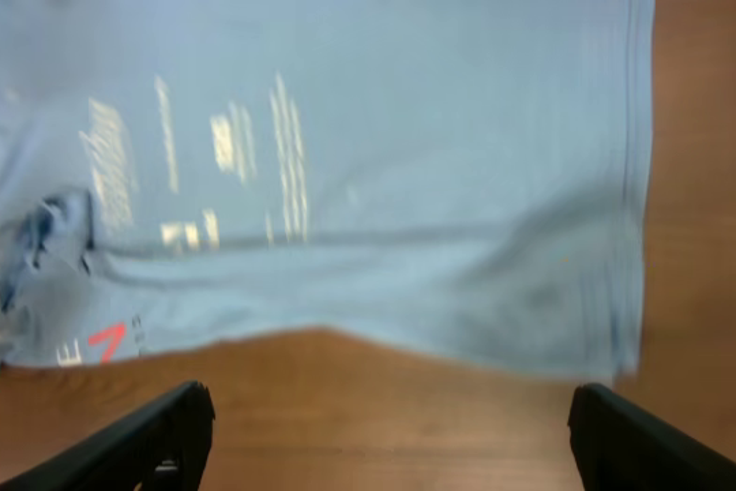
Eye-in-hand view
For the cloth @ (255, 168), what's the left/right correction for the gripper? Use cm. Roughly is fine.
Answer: 12 left
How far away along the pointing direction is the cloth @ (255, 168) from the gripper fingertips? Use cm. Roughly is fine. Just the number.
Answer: 29
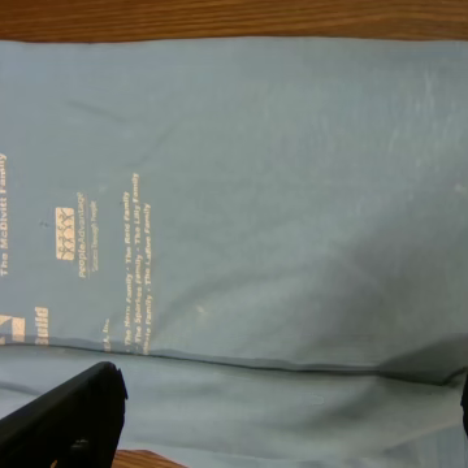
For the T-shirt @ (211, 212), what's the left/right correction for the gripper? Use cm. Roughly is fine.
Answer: 6 left
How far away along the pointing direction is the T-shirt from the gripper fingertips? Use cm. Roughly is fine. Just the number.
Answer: 21
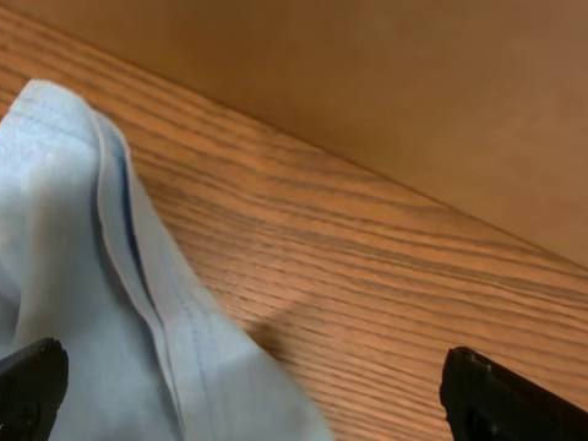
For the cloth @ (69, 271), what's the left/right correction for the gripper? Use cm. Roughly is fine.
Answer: 7 left
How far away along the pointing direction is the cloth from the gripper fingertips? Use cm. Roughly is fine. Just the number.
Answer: 5
